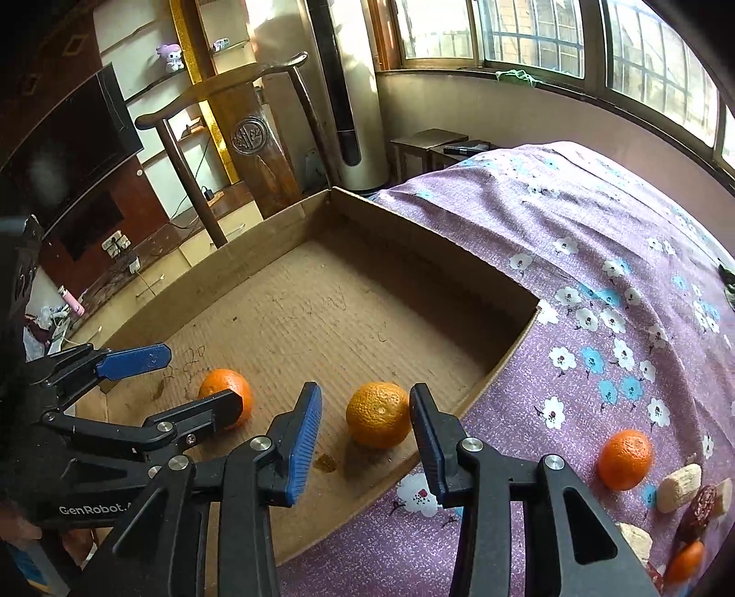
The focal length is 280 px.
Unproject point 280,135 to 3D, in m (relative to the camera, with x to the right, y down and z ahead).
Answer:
(-0.537, -1.184, 1.509)

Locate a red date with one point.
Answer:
(700, 505)

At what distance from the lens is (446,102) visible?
1186 mm

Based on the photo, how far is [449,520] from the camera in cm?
11.1

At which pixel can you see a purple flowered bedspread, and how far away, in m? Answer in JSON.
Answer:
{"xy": [597, 257], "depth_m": 0.190}

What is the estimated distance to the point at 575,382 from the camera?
14.3 cm

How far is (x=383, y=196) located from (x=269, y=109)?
5.548 feet

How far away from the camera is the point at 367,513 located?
121mm

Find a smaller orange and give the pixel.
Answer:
[685, 562]

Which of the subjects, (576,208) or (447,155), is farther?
(447,155)

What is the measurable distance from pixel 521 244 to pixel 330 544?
0.277 meters

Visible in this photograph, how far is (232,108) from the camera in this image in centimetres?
48.7

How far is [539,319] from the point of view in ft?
0.584

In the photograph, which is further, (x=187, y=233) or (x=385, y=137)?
(x=385, y=137)

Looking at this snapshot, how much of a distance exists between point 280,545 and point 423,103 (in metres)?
1.884

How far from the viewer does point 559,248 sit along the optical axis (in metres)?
0.219

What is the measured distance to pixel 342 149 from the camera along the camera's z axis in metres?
1.579

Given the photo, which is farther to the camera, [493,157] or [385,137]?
[385,137]

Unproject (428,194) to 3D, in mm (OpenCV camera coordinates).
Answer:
(72, -135, 284)

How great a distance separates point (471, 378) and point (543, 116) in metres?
1.352
